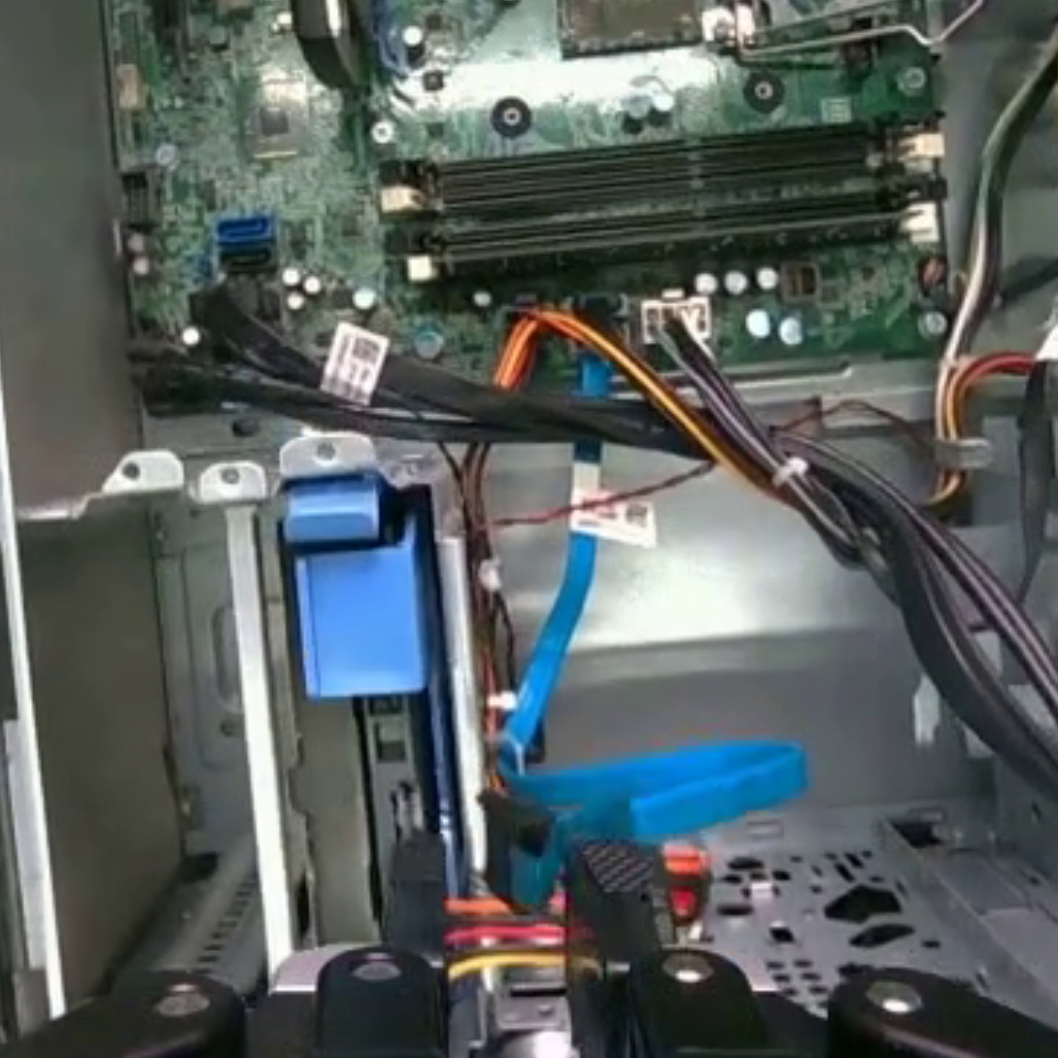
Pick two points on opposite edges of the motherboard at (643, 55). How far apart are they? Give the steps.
Physical size ≈ 24.6 cm
Endpoints: (112, 55), (937, 55)
Apparent size = 937 - 112 = 825 px
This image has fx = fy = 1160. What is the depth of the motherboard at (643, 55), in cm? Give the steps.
Depth = focal length · physical size / apparent size = 1160 · 24.6 / 825 = 34.6 cm
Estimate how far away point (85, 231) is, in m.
0.300
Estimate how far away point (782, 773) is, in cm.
20.6
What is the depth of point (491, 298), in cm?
34.3
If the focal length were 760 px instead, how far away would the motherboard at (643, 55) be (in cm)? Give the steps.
Depth = focal length · physical size / apparent size = 760 · 24.6 / 825 = 22.7 cm
